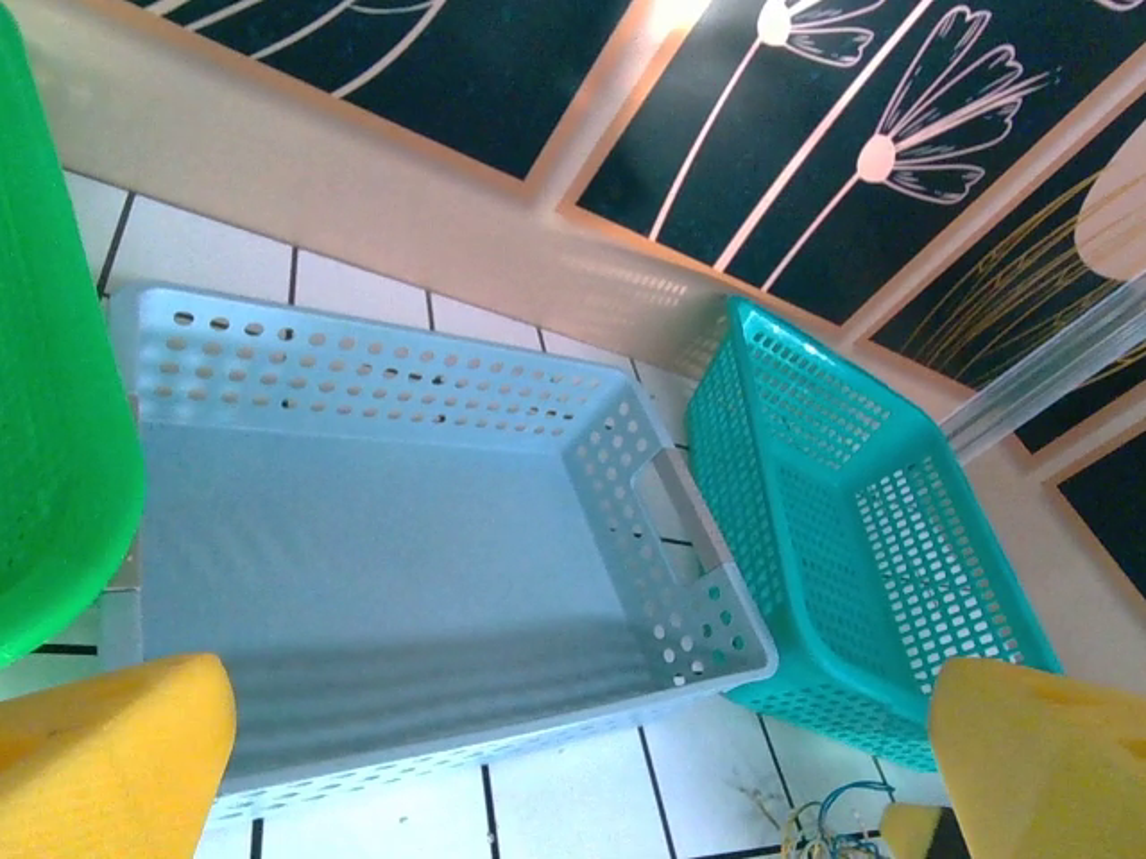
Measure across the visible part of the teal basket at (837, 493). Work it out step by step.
True size ≈ 31.6 cm
Edge pixels: (725, 341), (930, 751)
Size in the image = √((930 − 725)² + (751 − 341)²) = 458 px
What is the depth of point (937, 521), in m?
0.602
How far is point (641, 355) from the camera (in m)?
0.647
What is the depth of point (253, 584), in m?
0.322
